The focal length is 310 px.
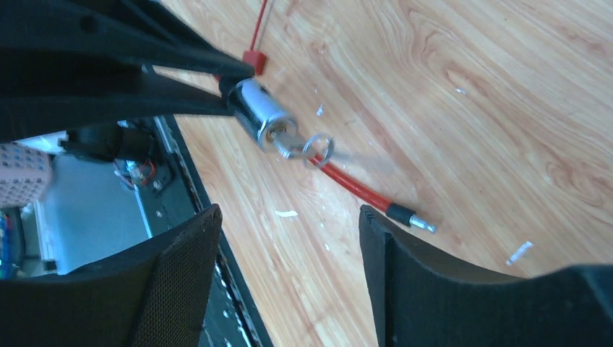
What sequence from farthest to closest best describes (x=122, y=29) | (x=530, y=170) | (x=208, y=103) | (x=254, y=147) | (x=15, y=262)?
(x=15, y=262) → (x=254, y=147) → (x=530, y=170) → (x=208, y=103) → (x=122, y=29)

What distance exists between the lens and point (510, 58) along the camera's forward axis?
28.3 cm

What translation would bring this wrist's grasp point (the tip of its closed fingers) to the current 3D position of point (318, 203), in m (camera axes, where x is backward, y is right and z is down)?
(-0.230, 0.024, 0.019)

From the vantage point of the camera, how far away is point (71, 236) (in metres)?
0.742

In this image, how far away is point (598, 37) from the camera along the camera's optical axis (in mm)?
251

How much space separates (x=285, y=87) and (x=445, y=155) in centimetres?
22.8

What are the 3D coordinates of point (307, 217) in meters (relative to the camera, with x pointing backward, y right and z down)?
(-0.386, 0.005, 0.056)

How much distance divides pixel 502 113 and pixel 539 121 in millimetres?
29

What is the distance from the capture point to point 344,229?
1.170 ft

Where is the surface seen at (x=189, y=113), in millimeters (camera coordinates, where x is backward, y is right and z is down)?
(-180, -67, -34)

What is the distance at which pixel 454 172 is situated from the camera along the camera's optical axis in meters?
0.300

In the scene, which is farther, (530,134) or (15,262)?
(15,262)

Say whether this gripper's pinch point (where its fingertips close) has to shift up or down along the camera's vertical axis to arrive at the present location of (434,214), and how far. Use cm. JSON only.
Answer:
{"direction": "down", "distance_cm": 2.2}

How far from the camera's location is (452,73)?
1.017ft

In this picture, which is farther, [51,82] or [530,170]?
[530,170]

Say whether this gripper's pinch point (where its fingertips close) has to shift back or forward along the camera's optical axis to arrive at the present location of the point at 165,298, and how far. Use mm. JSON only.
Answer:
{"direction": "back", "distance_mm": 63}

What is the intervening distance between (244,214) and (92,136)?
0.265 metres

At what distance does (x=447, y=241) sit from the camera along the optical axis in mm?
296

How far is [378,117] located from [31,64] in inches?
11.57

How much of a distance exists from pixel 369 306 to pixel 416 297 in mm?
285

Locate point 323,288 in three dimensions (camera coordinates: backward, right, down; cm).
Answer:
(-36.3, 2.3, 13.7)

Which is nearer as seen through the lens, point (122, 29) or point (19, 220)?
point (122, 29)

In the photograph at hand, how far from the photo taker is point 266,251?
1.362ft

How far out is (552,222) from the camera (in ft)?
0.834

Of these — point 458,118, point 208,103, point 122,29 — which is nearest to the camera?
point 122,29

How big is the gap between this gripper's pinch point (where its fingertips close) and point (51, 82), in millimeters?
136

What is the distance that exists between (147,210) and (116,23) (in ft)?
1.632
